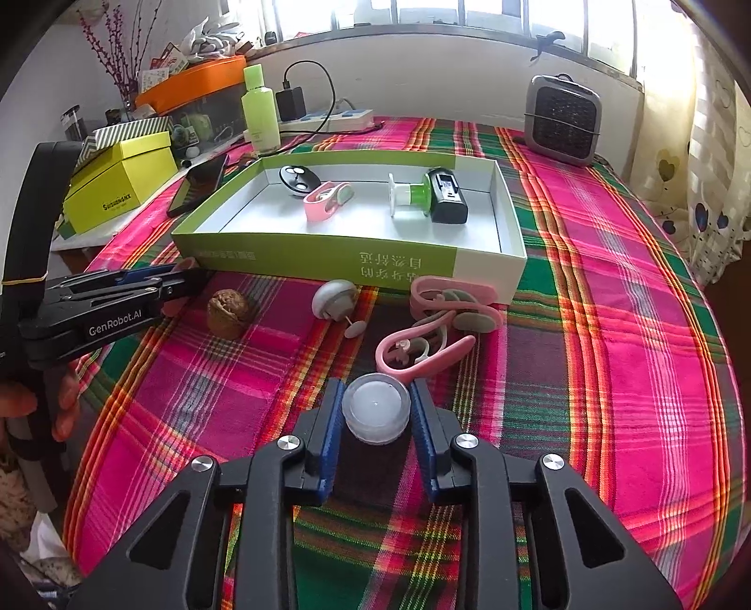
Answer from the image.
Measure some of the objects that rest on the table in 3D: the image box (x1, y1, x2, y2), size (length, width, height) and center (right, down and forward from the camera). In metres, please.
- gray mushroom-shaped object: [312, 280, 367, 338]; [0.023, 0.022, 0.024]; [-0.018, 0.005, 0.146] m

